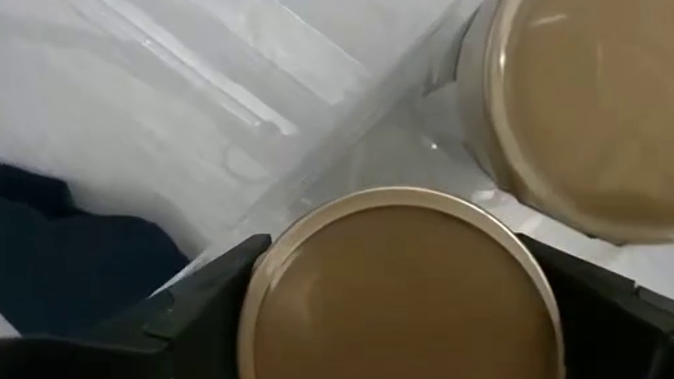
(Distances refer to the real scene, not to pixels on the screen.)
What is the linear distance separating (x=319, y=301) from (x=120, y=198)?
157mm

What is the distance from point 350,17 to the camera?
180mm

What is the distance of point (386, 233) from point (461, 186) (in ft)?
0.375

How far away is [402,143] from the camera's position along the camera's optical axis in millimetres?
187

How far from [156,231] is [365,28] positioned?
13.0 centimetres

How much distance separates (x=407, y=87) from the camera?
0.598ft

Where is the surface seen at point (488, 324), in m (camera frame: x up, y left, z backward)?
(-0.026, -0.029, -0.082)

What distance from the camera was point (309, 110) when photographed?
0.619ft

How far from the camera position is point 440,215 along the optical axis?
83 mm

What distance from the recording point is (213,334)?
0.072 meters

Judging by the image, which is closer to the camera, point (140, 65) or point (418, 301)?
point (418, 301)

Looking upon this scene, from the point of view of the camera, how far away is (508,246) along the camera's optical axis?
0.266 feet

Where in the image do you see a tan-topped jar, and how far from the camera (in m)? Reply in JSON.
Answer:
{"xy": [403, 303], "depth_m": 0.084}

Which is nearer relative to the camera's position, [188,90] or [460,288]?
[460,288]

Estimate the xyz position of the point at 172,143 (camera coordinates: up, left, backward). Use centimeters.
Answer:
(2.1, 7.5, -19.8)

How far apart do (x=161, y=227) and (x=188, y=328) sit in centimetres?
15.4

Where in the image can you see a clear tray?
(251, 85)

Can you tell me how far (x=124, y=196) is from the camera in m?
0.205
